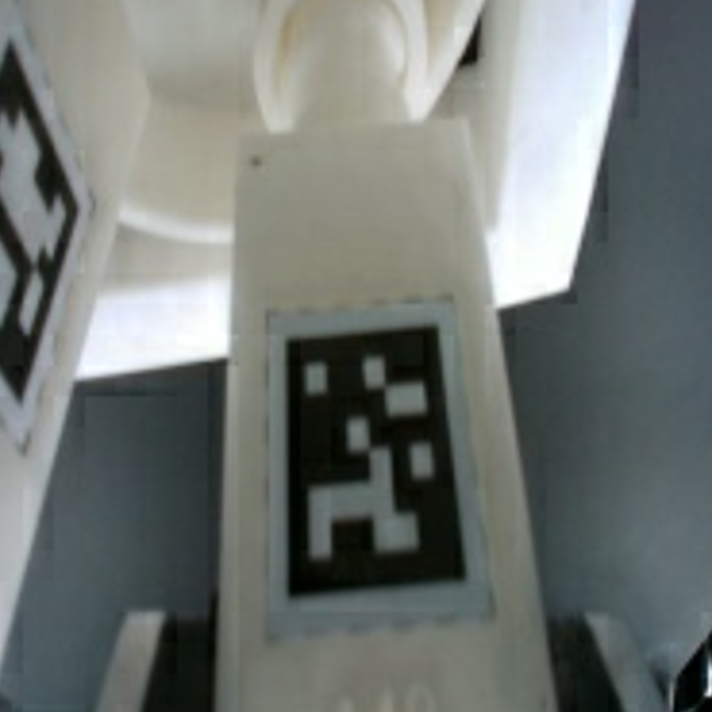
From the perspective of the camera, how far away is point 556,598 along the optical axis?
354 mm

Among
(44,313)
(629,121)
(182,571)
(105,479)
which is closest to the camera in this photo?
(44,313)

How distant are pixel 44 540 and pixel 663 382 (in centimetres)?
27.5

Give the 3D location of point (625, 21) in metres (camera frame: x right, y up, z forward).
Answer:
(0.048, 0.034, 0.110)

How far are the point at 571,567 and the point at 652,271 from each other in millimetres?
153

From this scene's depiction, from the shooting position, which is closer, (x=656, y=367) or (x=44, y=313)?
(x=44, y=313)

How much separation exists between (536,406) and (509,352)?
0.094ft

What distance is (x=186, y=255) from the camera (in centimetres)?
14.4

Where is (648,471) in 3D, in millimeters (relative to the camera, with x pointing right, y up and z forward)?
(130, -29, 277)

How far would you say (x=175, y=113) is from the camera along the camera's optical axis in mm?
139

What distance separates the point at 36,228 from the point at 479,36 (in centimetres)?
9.0

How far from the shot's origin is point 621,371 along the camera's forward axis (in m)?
0.23

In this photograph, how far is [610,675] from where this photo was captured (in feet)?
0.25

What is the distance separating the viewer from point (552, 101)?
0.12 metres

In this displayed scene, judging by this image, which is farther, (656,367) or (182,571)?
(182,571)

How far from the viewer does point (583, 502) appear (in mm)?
290

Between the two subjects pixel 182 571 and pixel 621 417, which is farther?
pixel 182 571

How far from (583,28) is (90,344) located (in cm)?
12.0

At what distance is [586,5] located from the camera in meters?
0.11

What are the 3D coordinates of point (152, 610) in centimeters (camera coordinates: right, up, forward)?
(-11.4, -8.0, 33.9)

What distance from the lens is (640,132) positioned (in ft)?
0.56

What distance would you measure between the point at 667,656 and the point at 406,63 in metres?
0.41

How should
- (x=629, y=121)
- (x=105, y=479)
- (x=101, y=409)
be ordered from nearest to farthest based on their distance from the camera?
(x=629, y=121) → (x=101, y=409) → (x=105, y=479)
